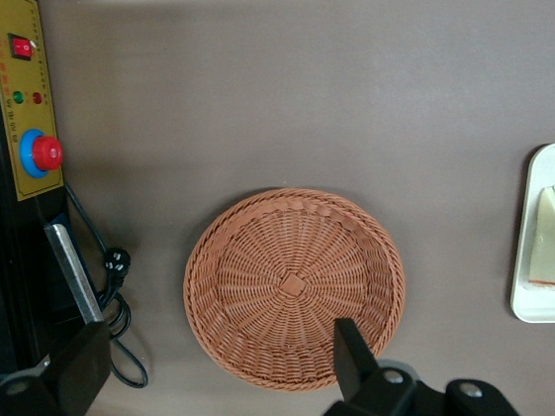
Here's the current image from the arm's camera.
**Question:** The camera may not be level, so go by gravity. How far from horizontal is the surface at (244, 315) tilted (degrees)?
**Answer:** 2

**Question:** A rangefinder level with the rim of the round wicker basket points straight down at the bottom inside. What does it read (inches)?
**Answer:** 1.8

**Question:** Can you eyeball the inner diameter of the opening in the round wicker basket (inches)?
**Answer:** 10.8

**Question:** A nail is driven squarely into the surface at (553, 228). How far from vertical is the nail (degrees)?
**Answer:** 53

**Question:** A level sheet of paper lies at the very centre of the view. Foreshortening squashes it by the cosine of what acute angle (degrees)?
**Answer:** 14

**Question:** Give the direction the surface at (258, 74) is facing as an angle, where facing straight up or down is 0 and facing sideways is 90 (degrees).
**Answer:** 0

